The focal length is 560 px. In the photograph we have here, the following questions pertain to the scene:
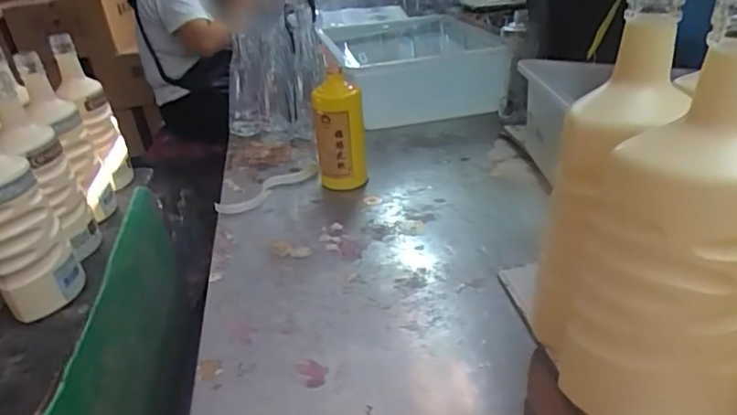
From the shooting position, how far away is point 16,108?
65.1 centimetres

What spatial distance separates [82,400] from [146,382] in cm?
15.1

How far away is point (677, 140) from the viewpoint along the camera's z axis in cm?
28.2

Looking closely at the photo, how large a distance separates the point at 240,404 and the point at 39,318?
0.275 meters

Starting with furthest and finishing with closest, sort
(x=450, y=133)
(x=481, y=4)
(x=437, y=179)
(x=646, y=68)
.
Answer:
(x=481, y=4) > (x=450, y=133) > (x=437, y=179) > (x=646, y=68)

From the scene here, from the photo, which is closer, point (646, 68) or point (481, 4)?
point (646, 68)

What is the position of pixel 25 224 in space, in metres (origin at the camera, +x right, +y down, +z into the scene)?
(-0.357, 0.018, 0.583)

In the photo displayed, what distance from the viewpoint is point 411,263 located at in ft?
2.382

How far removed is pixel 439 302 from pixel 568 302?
31.4cm

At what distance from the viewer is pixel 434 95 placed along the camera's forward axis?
1.085 metres

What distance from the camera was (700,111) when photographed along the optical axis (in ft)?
0.907

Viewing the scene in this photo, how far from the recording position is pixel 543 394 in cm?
42.3

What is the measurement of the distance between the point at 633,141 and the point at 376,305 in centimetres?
40.8

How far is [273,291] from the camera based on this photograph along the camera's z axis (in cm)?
68.4

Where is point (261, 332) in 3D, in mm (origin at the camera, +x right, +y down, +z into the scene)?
(-118, 138, 621)

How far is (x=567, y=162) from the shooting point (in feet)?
1.202

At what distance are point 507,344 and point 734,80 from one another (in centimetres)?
39.3

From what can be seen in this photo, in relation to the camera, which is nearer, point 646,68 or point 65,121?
point 646,68

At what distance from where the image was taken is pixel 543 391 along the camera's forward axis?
0.424 metres

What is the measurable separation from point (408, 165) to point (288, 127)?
276mm

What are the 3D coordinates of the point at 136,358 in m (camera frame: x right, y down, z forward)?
(-0.305, 0.199, 0.738)

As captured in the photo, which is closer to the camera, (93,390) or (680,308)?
(680,308)

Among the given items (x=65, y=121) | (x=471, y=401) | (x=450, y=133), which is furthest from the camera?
(x=450, y=133)
